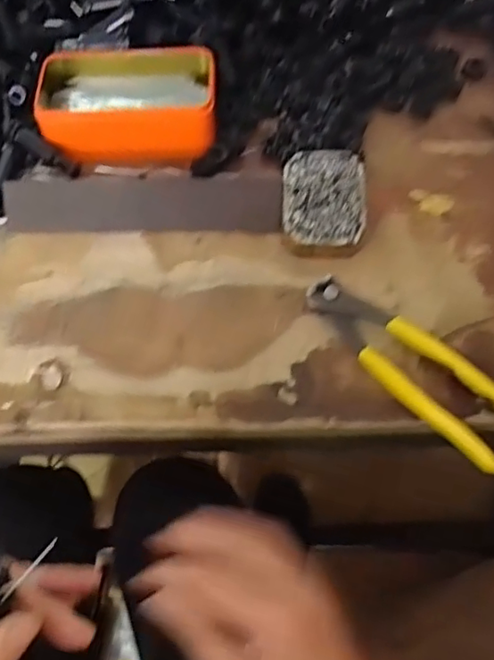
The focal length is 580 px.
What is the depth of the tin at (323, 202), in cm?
44.6
